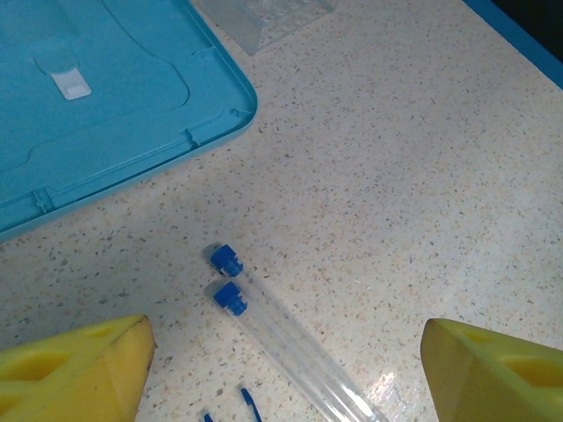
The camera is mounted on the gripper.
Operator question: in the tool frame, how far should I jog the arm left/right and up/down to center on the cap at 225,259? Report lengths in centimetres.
left by 4.0 centimetres, down by 5.9 centimetres

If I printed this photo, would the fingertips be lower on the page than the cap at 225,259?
yes

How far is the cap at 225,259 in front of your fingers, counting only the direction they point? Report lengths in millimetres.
119 millimetres

